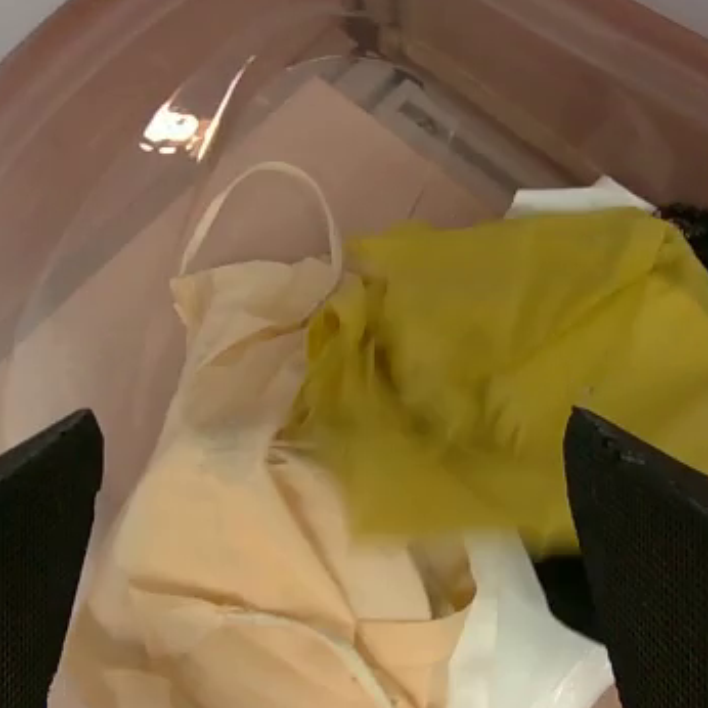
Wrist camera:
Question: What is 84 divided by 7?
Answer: It's 12.

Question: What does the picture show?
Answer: It shows a gripper's view of soft fabric items inside a clear plastic bin.

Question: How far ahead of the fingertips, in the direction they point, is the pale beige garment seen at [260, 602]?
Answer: 28 mm

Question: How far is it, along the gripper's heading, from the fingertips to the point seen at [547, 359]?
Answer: 70 mm

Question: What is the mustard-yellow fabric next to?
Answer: It is next to a pale beige fabric item, partly overlapping it.

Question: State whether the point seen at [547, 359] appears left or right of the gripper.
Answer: right

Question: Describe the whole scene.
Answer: A clear plastic container holds crumpled fabric items, seen from above. A pale beige piece with a thin loop lies on the left, and a slightly blurred yellow piece lies on the right, with bits of white and black nearby. Two dark gripper fingers reach in from the left and right edges.

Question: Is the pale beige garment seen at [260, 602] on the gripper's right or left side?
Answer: left

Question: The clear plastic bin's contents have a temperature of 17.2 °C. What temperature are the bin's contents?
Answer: The bin's contents are at 17.2 °C.

